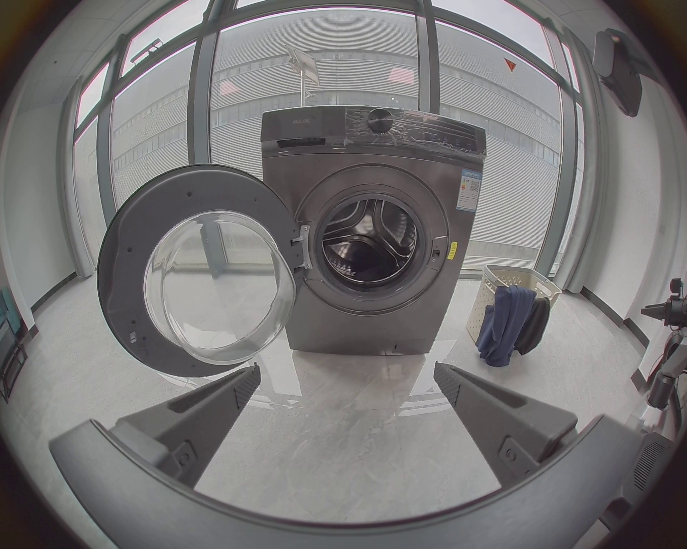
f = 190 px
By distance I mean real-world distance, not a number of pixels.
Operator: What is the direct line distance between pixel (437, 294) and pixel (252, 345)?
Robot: 56.0cm
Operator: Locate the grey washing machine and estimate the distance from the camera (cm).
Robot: (358, 328), 65.5cm
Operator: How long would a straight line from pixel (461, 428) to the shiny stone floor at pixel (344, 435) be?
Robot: 39.1cm
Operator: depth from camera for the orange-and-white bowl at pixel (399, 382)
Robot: no orange-and-white bowl in view
